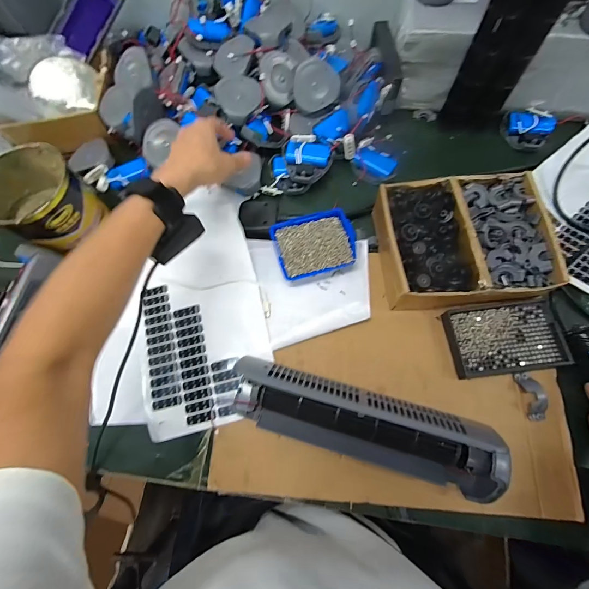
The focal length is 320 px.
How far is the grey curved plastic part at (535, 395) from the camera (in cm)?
39.8
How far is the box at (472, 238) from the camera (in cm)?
44.0
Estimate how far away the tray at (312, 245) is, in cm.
45.9
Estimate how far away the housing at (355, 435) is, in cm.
37.8
